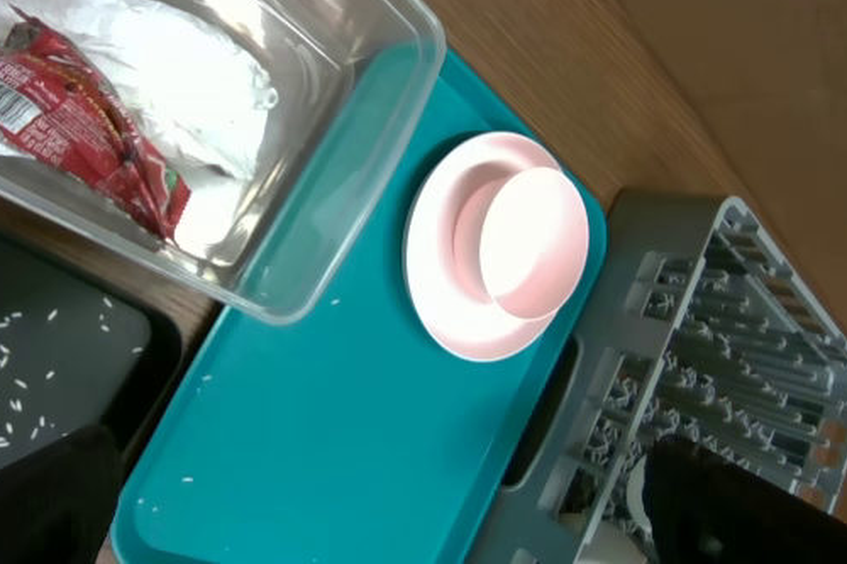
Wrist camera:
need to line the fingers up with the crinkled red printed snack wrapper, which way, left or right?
left
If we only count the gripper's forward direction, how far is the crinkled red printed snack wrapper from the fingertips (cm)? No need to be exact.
18
